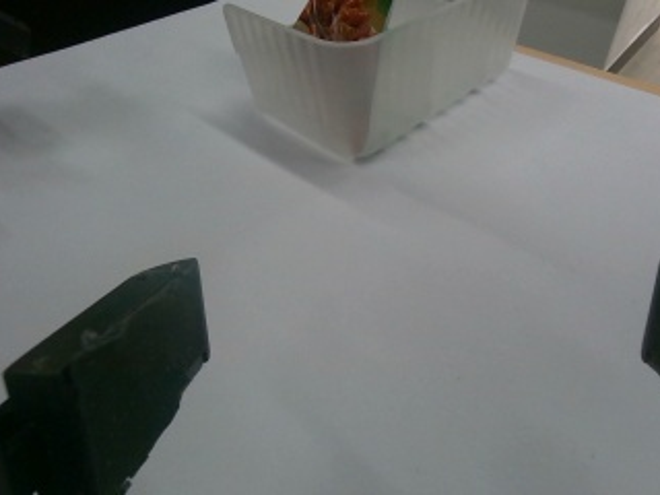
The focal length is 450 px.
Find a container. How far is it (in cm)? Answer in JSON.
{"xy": [351, 93], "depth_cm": 28.0}
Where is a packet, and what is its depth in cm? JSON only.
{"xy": [361, 25], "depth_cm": 28.8}
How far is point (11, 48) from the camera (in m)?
0.328
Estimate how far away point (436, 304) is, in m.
0.245
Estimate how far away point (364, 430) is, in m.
0.200
